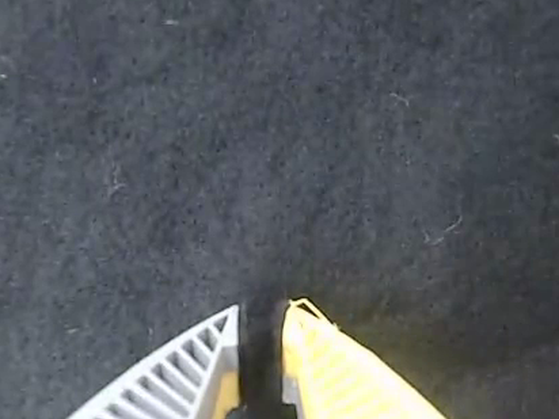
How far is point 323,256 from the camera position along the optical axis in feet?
0.423

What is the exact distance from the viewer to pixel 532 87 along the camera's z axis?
0.129m

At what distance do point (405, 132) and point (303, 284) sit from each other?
3.8 centimetres

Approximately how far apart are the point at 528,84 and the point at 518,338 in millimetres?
52

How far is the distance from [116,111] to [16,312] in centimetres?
4.8

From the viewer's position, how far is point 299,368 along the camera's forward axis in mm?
108

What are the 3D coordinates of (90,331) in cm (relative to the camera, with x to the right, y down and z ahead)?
(-4.0, 2.6, 13.1)

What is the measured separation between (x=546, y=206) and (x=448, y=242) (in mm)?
21

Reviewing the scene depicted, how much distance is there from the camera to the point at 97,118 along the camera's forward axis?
134 mm

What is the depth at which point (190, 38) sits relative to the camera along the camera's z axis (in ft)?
0.440

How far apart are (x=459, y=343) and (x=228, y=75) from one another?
0.074m

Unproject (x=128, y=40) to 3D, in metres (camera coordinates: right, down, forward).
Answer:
(-0.033, -0.037, 0.135)

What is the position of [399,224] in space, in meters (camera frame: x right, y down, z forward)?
(0.025, 0.003, 0.129)

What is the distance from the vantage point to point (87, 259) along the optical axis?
132mm

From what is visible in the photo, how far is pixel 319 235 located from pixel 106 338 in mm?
50

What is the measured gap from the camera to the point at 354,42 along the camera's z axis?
0.132 meters

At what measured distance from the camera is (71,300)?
0.431 feet

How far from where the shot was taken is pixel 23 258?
0.435 ft
